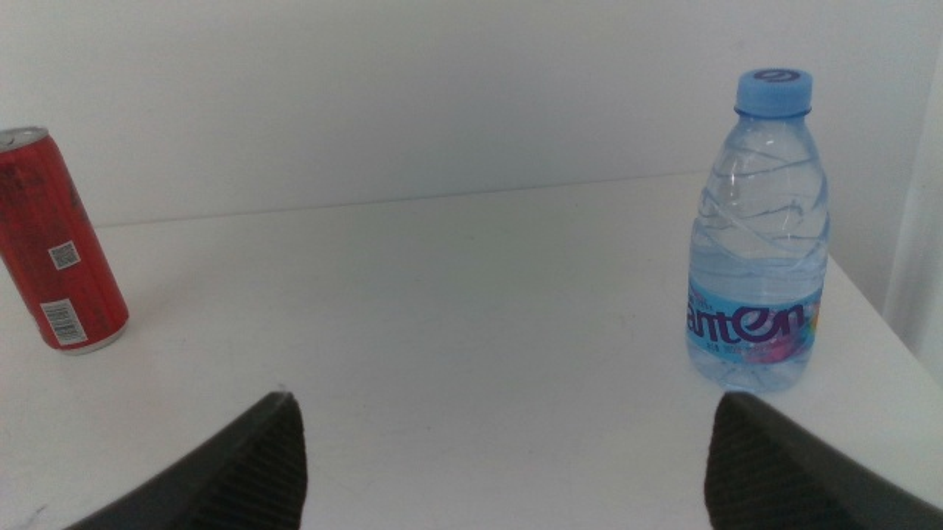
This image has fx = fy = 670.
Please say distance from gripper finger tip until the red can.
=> roughly 0.41 m
